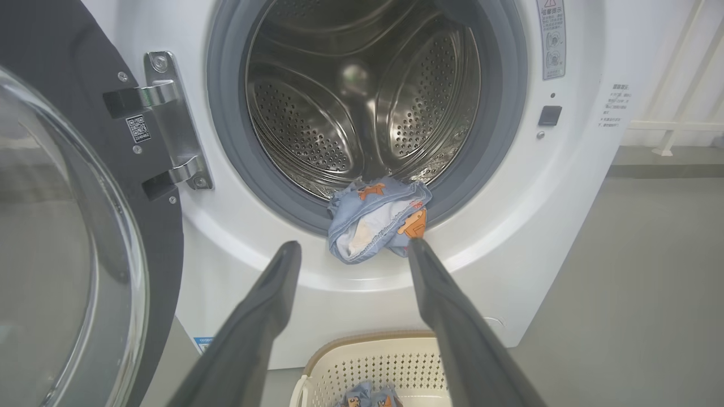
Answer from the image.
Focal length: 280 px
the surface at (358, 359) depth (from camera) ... 434mm
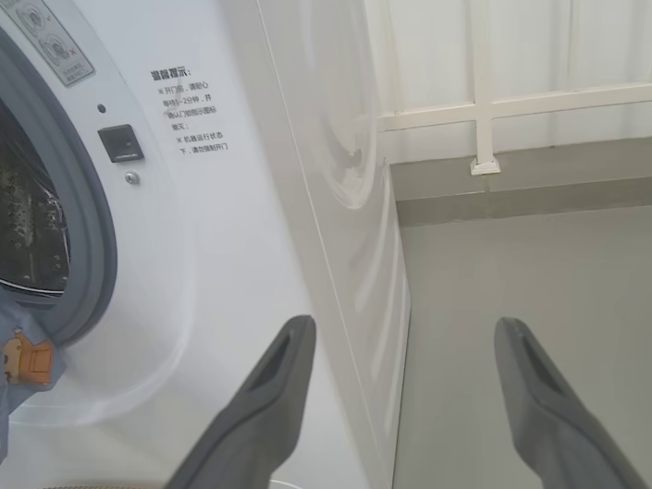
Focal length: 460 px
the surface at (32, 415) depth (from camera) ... 457mm
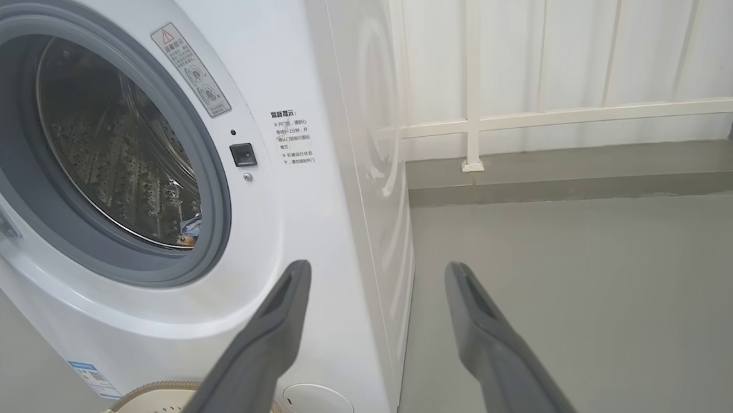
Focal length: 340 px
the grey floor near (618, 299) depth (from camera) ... 635mm
